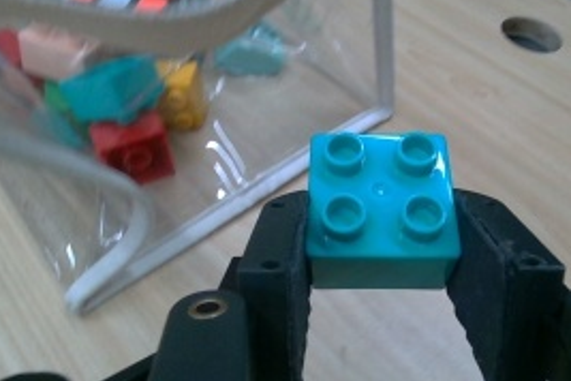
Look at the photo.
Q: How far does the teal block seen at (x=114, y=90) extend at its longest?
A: ~1.6 inches.
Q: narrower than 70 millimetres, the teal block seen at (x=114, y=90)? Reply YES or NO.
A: YES.
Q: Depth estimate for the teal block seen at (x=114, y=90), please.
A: ~8.2 inches.
